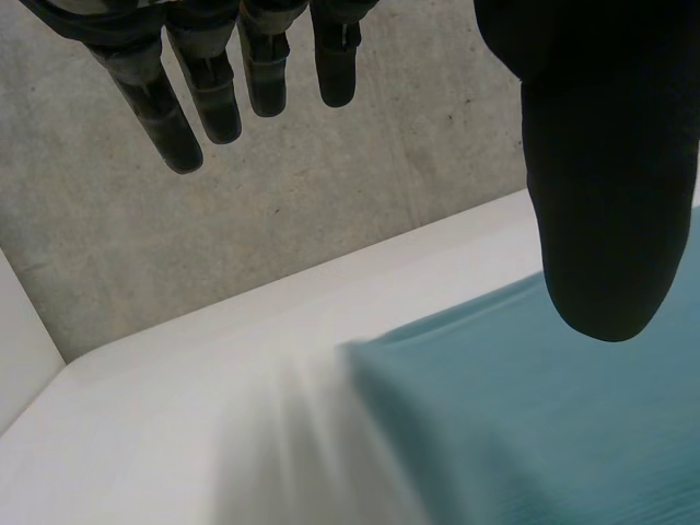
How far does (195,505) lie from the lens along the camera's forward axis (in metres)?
0.247

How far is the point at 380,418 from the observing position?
0.281 m

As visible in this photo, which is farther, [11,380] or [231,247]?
[231,247]

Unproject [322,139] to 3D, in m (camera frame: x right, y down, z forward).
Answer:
(-0.043, -0.190, 0.642)

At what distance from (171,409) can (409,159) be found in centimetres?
49.7

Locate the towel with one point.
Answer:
(548,416)

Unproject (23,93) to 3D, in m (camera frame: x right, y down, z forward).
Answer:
(-0.414, -0.219, 0.539)

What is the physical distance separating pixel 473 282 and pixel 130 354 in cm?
43.0

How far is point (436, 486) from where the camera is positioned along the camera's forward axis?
8.44 inches

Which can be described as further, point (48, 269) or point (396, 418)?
point (48, 269)

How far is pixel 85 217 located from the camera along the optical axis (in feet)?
1.919

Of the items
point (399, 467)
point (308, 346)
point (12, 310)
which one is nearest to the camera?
point (399, 467)

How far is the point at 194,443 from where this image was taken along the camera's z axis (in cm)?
31.0

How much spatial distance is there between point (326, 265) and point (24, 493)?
438 millimetres

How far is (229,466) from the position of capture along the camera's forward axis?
278mm

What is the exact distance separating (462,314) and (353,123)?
1.260ft

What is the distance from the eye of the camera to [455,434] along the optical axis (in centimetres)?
24.5

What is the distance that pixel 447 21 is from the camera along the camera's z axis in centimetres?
65.3
